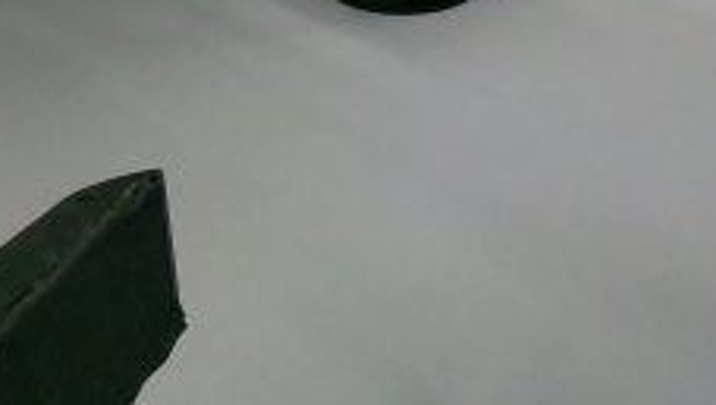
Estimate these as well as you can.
1. How far is it from the spot at pixel 390,290 over to the spot at pixel 544,328?
[a] 0.02 meters
[b] 0.04 meters
[c] 0.07 meters
[d] 0.03 meters
[b]
2. Depth of the spot at pixel 544,328 from the viewer?
[a] 0.18 meters
[b] 0.36 meters
[a]
3. What's the distance from my viewpoint to the spot at pixel 667,48?
[a] 0.13 meters
[b] 0.06 meters
[c] 0.03 meters
[d] 0.27 meters
[d]
4. Depth comparison between the spot at pixel 390,290 and the spot at pixel 519,36: which is farther?
[a] the spot at pixel 519,36
[b] the spot at pixel 390,290
[a]
5. What's the z-distance of the spot at pixel 51,287 from the camera?
[a] 0.11 meters
[b] 0.04 meters
[c] 0.07 meters
[c]
